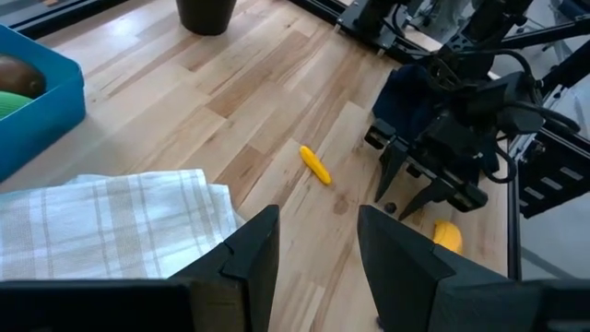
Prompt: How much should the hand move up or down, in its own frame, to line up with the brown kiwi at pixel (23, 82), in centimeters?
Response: Up: 3.4 cm.

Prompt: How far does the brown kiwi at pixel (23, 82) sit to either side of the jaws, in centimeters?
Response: Left: 30.9 cm.

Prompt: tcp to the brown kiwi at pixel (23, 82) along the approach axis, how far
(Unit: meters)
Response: 0.238 m.

